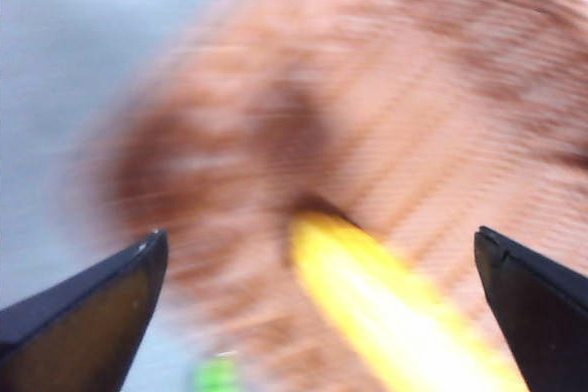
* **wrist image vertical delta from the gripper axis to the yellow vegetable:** 9.6 cm down.
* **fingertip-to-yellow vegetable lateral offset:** 4.4 cm right.
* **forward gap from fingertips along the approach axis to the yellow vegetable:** 6.9 cm.
